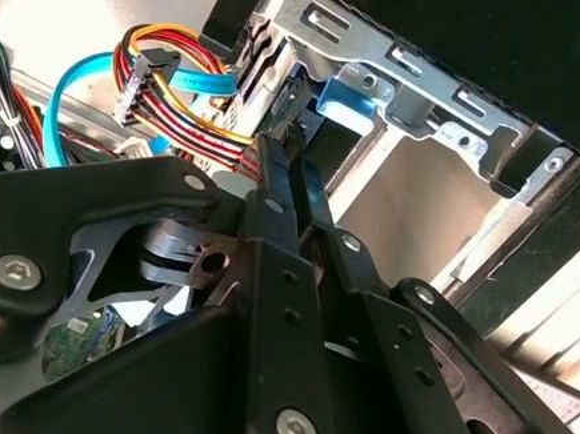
<question>What's the camera's distance to the spot at pixel (499, 280)?</question>
<answer>16.9 centimetres.</answer>
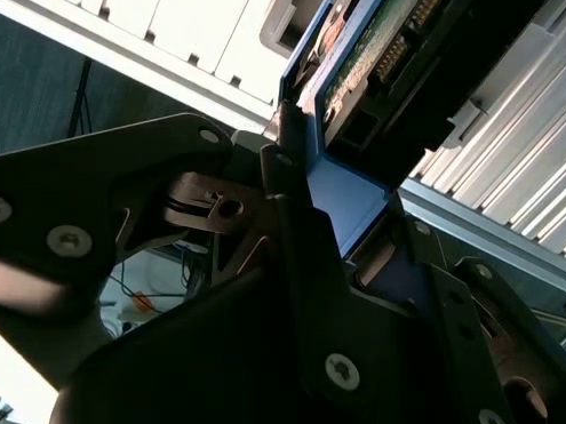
<question>What's the camera's distance to the spot at pixel (140, 160)?</question>
<answer>9.3 centimetres.</answer>
